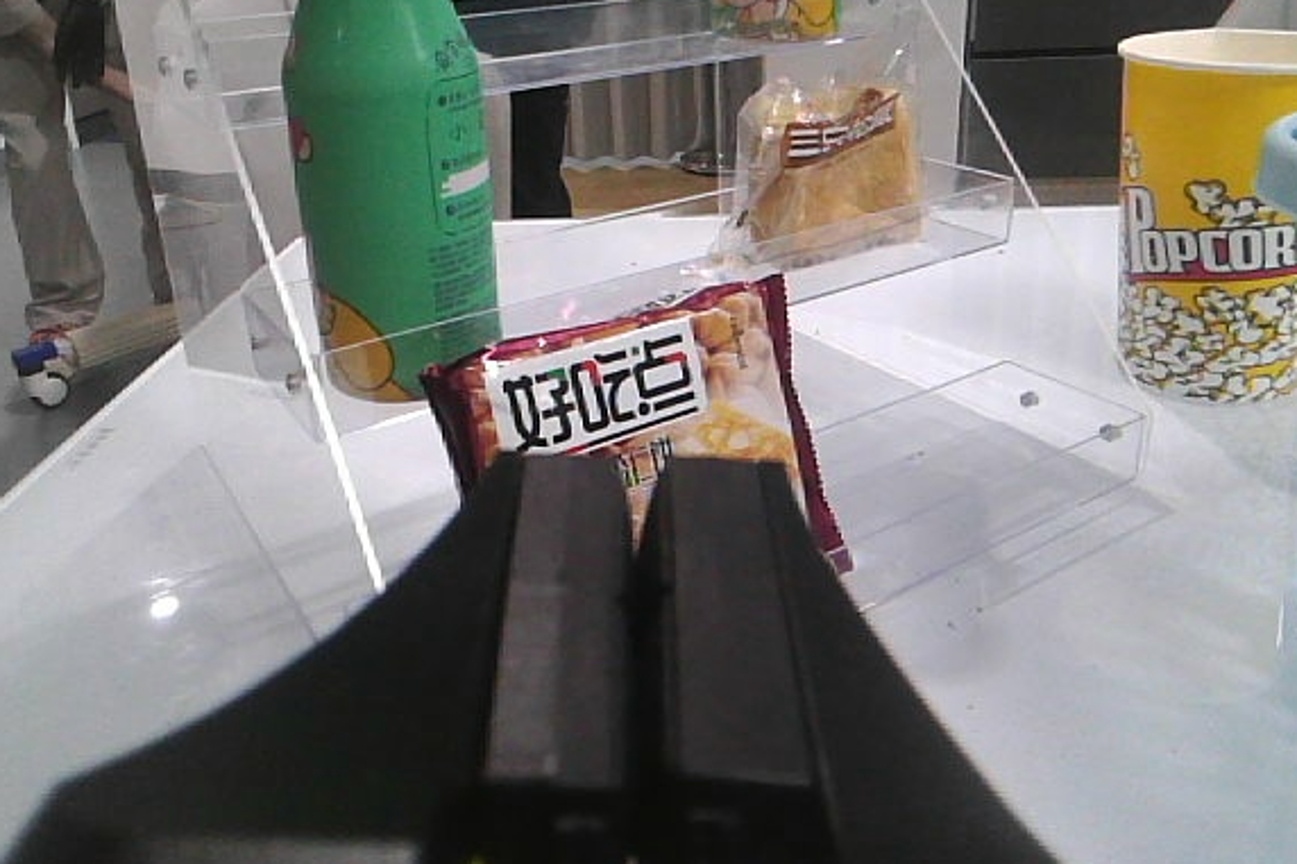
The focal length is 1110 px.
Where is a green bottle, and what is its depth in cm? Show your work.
Position in the image: (386, 130)
Edge pixels: (287, 100), (481, 80)
Size in pixels = √((481 − 287)² + (100 − 80)²) = 195 px
Physical size ≈ 6.3 cm
Distance = focal length × physical size / size in pixels = 1110 × 6.3 / 195 = 35.9 cm
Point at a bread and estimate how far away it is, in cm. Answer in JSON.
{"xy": [826, 171], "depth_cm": 47.2}
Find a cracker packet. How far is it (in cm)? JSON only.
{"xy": [636, 413], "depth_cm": 37.8}
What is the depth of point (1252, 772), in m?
0.348
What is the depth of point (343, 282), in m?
0.376
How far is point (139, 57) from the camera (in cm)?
47.5
